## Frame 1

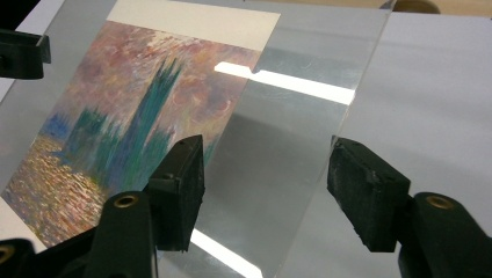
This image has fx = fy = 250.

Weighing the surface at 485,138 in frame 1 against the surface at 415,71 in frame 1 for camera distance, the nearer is the surface at 485,138 in frame 1.
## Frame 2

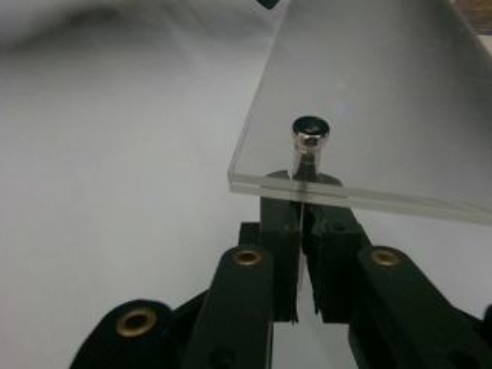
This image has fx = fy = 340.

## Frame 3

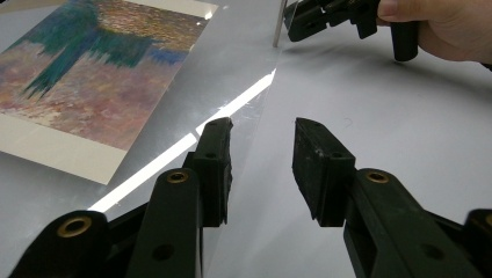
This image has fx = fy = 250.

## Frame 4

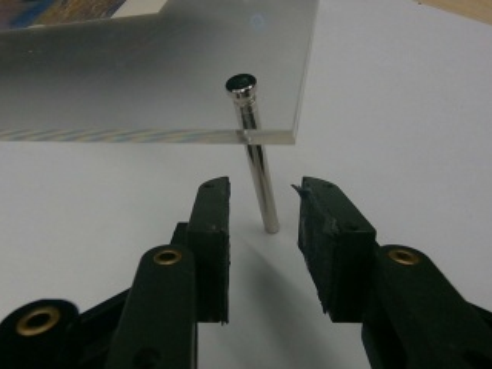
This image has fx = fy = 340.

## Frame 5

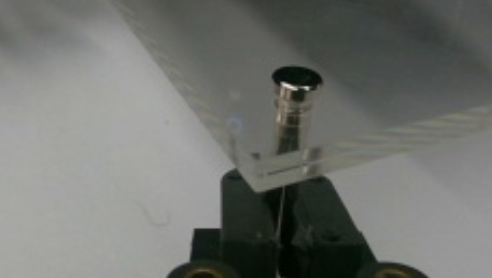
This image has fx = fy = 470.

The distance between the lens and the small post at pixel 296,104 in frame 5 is 3.2 inches.
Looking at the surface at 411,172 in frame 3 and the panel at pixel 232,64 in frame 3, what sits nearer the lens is the surface at 411,172 in frame 3.
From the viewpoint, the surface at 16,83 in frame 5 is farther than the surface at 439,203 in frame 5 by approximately 1.8 inches.
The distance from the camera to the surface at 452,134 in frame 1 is 6.0 inches.
